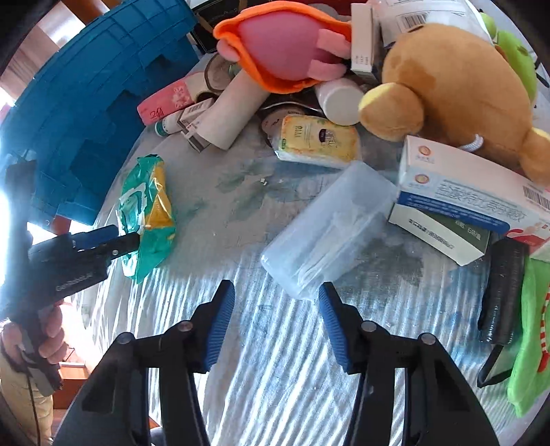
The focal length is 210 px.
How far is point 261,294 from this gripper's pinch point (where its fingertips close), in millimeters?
36

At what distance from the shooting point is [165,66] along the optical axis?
301 mm

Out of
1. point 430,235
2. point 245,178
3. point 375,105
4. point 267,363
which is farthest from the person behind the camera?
point 245,178

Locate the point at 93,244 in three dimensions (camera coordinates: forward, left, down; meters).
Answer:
(0.163, 0.192, 0.014)

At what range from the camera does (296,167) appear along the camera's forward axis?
18.8 centimetres

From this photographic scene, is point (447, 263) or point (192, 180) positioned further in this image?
point (192, 180)

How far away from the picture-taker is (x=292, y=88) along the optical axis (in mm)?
165

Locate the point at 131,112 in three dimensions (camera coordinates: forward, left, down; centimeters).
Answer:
(29.8, 28.3, -23.7)

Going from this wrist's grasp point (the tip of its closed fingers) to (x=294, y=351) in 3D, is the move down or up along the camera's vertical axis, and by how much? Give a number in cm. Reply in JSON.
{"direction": "down", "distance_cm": 5.2}

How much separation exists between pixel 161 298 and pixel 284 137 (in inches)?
7.89

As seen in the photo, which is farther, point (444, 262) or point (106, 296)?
point (106, 296)

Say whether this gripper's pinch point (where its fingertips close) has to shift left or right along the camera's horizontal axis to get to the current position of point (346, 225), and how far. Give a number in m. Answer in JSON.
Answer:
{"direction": "right", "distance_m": 0.041}

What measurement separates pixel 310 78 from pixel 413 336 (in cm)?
22.9

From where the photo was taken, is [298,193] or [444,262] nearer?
[444,262]

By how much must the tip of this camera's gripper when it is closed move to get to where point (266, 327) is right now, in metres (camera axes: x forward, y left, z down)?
(0.022, 0.007, 0.037)

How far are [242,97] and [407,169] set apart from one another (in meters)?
0.178

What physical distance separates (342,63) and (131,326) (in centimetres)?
35.6

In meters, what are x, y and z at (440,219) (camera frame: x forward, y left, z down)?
(0.101, -0.102, -0.008)

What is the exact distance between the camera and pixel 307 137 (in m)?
0.166

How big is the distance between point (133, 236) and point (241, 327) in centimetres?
13.0

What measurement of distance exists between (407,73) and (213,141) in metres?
0.188

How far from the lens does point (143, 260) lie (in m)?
0.181

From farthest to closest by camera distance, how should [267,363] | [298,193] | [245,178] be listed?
[245,178] > [298,193] > [267,363]

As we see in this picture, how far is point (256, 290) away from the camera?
16.4cm

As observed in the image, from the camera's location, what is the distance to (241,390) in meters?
0.137

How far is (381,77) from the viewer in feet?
0.398

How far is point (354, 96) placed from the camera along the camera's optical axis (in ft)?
0.480
